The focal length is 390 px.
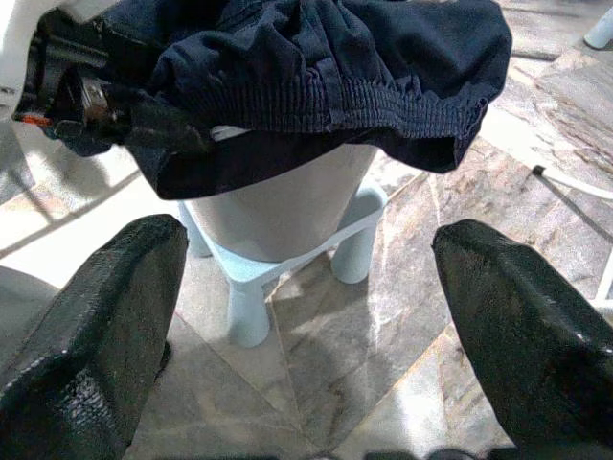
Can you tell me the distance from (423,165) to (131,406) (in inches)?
11.15

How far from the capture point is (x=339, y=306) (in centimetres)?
82.0

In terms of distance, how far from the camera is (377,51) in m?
0.268

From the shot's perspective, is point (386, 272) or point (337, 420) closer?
point (337, 420)

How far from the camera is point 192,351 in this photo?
75.0cm

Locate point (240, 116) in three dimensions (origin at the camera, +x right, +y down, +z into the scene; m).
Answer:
(-0.041, -0.071, 0.245)

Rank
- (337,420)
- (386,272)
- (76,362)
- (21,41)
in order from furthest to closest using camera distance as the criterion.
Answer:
(386,272) → (337,420) → (21,41) → (76,362)

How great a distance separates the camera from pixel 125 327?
0.067 metres

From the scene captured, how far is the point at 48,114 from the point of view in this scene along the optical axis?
196 millimetres

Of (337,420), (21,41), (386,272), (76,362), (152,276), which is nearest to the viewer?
(76,362)

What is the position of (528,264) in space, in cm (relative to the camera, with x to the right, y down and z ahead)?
(4.0, 0.7, 7.1)

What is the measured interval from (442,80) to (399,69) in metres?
0.035

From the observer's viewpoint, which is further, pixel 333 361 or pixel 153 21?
pixel 333 361

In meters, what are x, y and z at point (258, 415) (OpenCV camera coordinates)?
(-0.087, 0.338, 0.709)

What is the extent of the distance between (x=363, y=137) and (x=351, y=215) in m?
0.311

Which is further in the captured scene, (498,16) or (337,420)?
(337,420)

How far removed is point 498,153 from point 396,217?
0.394 m

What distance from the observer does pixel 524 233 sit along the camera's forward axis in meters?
0.960

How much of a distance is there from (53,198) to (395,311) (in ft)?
2.623

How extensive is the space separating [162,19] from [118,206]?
71.3cm

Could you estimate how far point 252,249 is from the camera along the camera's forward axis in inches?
20.46

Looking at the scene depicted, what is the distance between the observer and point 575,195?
1.036 meters

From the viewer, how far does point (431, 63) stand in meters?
0.275
